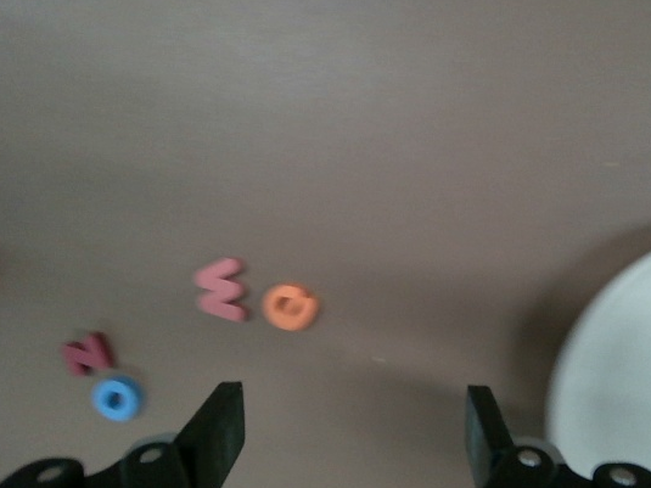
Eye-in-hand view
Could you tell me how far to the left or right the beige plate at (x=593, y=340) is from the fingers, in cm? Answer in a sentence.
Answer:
The lateral offset of the beige plate at (x=593, y=340) from the gripper fingertips is 11.5 cm right.
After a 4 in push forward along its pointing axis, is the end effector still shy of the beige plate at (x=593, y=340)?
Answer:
No.
